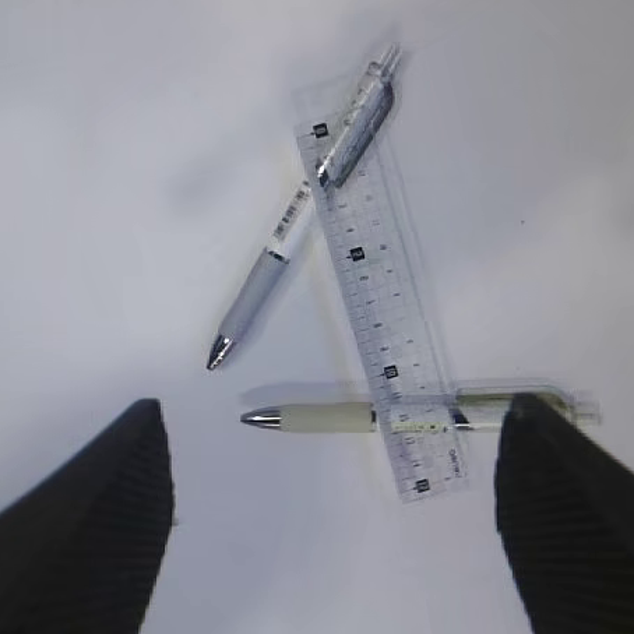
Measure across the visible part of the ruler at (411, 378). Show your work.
Physical size ≈ 14.2 cm
Endpoints: (353, 174), (445, 494)
Size in pixels = √((445 − 353)² + (494 − 174)²) = 333 px
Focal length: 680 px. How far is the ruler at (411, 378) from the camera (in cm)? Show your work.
Depth = focal length × physical size / size in pixels = 680 × 14.2 / 333 = 29.0 cm
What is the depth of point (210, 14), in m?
0.269
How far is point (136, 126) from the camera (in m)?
0.274
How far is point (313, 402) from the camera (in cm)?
29.1
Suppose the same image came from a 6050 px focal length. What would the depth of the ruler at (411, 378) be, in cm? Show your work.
Depth = focal length × physical size / size in pixels = 6050 × 14.2 / 333 = 258.0 cm
